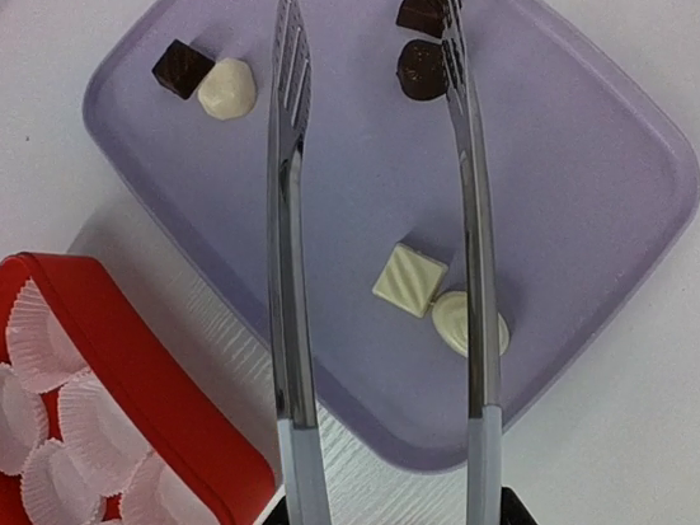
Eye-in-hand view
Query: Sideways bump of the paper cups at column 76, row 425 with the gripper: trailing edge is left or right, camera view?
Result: right
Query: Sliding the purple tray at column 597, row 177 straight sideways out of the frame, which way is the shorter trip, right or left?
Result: right
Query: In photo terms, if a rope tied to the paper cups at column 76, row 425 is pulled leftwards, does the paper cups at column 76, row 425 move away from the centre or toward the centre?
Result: away from the centre
